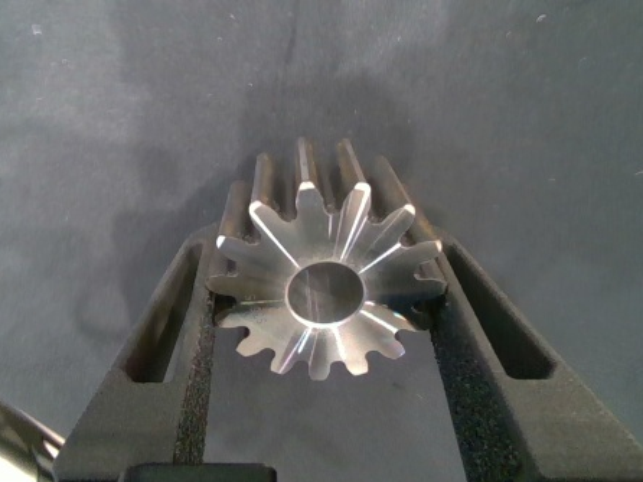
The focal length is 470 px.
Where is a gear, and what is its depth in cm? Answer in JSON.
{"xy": [326, 244], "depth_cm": 9.3}
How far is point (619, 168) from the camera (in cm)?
14.8
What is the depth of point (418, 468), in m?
0.20
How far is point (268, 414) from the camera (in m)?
0.19
